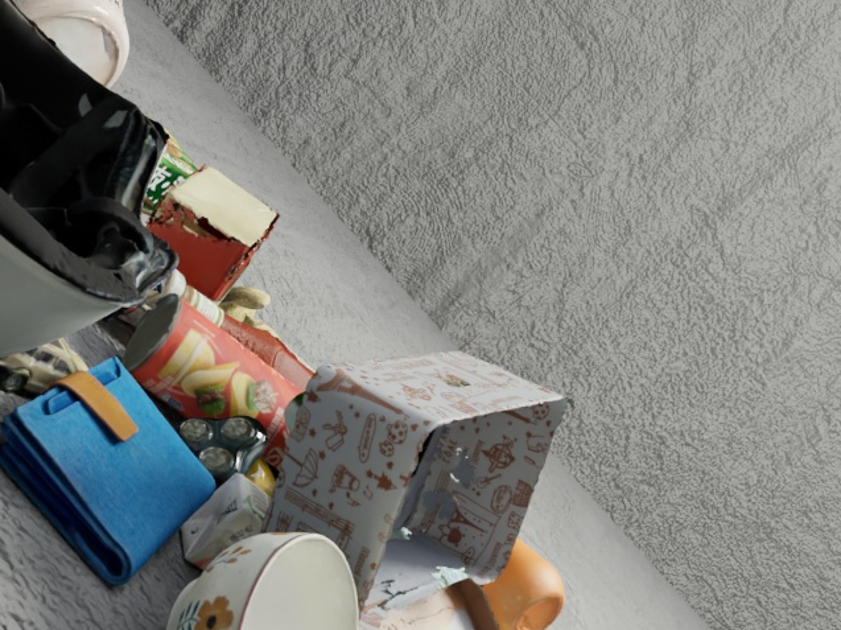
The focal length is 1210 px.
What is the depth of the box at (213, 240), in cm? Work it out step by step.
Edge pixels: (253, 195), (188, 285)
Real span ≈ 9.2 cm
Apparent span = sqrt((253 - 188)^2 + (285 - 195)^2) = 111 px
Distance = focal length * real span / apparent span = 1210 * 9.2 / 111 = 100.3 cm
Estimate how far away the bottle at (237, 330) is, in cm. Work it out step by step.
Edge pixels: (169, 278), (310, 378)
Real span ≈ 13.5 cm
Apparent span = sqrt((310 - 169)^2 + (378 - 278)^2) = 173 px
Distance = focal length * real span / apparent span = 1210 * 13.5 / 173 = 94.4 cm
